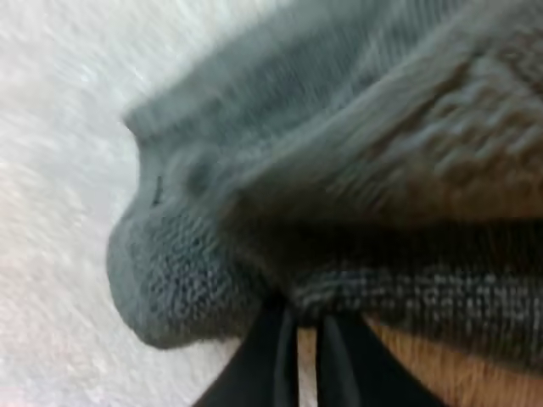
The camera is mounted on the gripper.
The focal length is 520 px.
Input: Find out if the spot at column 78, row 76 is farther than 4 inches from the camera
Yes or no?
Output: Yes
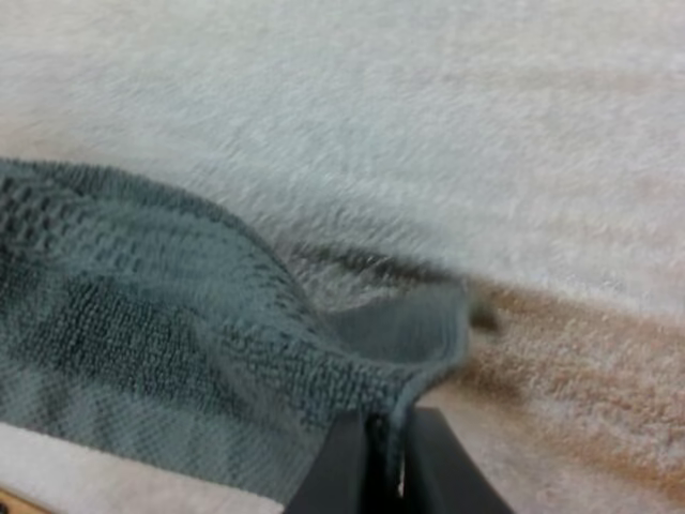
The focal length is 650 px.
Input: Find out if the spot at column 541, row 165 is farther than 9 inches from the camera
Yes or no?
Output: Yes
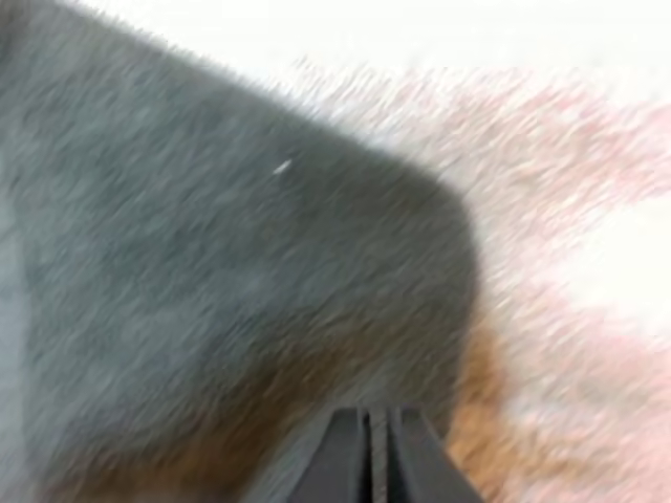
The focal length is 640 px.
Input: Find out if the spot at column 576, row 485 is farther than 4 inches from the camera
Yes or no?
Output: Yes
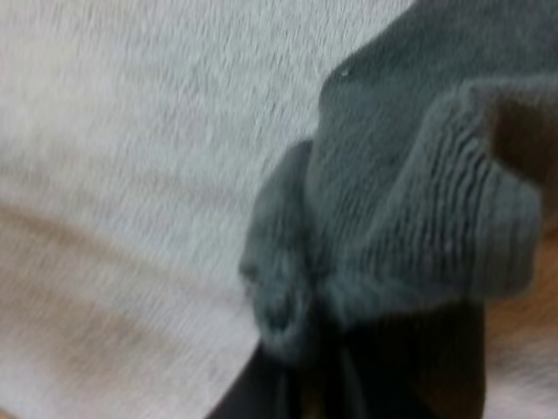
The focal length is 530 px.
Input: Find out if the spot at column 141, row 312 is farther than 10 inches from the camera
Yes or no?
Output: Yes
